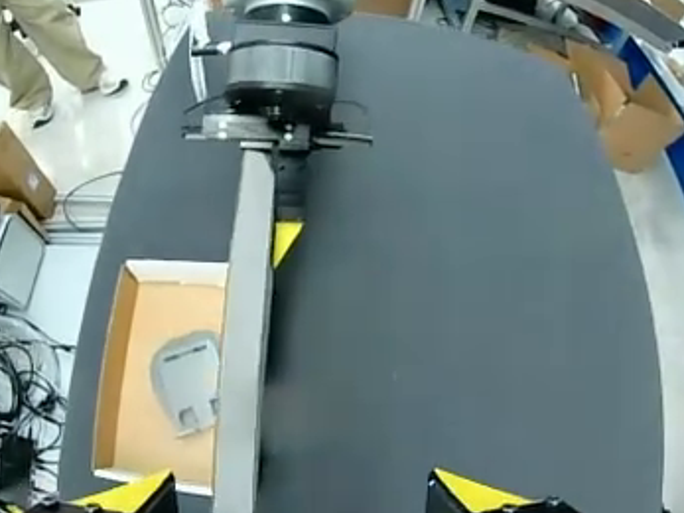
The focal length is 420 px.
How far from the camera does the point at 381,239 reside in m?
0.439

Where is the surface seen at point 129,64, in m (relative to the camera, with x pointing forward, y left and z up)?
(1.637, 0.960, 0.962)

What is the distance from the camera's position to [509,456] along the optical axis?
351mm

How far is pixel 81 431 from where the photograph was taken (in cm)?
30.7

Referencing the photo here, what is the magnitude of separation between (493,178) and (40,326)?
3.918 ft

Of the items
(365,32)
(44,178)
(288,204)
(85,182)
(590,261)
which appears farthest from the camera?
(85,182)

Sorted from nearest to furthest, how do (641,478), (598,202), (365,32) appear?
(641,478)
(598,202)
(365,32)

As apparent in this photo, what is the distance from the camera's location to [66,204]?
1237 millimetres

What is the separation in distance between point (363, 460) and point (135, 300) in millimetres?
265

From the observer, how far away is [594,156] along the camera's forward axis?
1.890 feet

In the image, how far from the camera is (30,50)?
54.31 inches

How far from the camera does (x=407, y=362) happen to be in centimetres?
38.2

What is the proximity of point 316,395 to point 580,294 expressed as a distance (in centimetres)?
34.1

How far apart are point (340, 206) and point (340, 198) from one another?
0.42 inches

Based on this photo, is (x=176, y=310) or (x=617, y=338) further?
(x=617, y=338)

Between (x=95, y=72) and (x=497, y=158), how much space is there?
1.761m

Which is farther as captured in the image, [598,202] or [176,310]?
[598,202]

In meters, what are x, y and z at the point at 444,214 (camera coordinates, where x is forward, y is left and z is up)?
(0.466, -0.117, 0.051)

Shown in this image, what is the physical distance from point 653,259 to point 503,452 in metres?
1.750

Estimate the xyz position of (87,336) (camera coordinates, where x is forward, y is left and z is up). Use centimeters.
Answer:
(34.9, 25.0, -7.0)

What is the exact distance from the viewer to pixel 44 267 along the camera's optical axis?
3.449 ft

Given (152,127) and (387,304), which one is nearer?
(387,304)

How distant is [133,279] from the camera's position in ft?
1.207
